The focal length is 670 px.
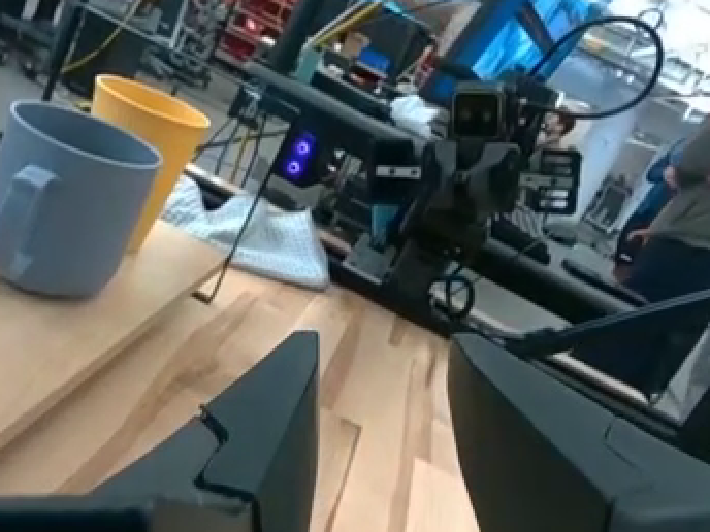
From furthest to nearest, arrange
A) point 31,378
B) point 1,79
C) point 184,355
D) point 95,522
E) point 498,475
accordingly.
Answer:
point 1,79 > point 184,355 > point 31,378 > point 498,475 > point 95,522

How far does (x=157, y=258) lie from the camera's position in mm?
431

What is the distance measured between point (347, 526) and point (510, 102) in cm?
45.2

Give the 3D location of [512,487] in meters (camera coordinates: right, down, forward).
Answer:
(0.019, 0.026, 0.081)

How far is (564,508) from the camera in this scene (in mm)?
68

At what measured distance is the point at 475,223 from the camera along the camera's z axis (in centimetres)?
71.4

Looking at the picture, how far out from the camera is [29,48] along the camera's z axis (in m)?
3.568

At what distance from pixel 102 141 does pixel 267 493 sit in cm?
37.8

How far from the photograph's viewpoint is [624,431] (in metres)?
0.073

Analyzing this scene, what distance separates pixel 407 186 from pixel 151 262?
37.6 centimetres

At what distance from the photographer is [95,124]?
0.396 metres

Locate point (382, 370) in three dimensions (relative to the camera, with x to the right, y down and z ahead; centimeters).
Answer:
(1.9, 7.3, 47.7)

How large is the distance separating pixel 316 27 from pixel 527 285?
0.617 m

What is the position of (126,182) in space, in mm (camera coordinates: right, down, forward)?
(-120, -44, 345)

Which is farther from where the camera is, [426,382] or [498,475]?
[426,382]

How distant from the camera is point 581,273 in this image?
869mm

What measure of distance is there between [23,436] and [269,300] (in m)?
0.230

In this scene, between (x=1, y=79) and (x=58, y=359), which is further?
(x=1, y=79)

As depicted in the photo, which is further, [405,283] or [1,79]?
[1,79]

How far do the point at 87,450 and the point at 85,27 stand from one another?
3.654m

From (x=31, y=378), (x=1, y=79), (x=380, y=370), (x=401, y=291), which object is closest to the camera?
(x=31, y=378)

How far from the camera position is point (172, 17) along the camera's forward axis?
3.939 m

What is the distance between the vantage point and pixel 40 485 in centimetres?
26.9
